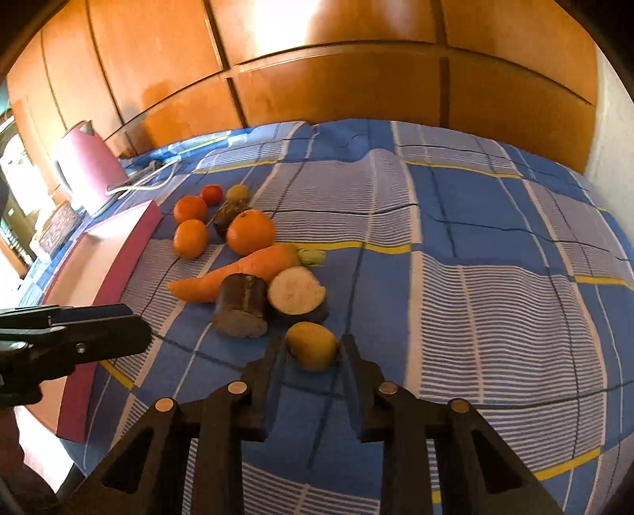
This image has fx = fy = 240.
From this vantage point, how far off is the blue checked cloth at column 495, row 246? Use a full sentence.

The range from the camera to the blue checked cloth at column 495, row 246 is 0.160 m.

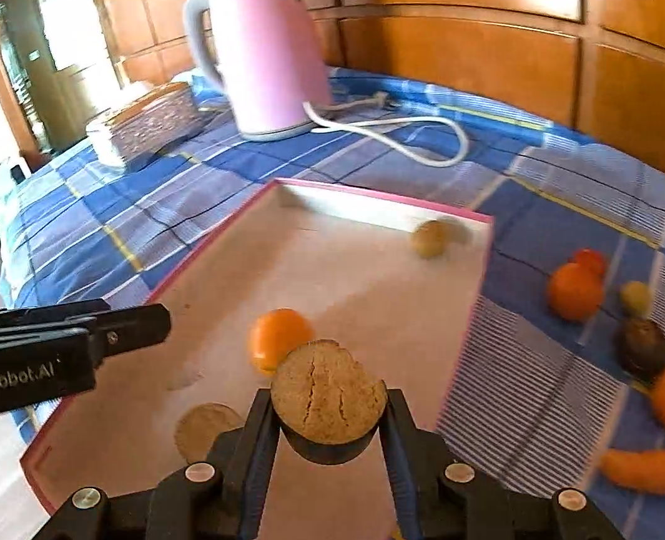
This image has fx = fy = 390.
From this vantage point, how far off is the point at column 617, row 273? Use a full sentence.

The range from the camera to the point at column 617, row 273 is 0.244 m.

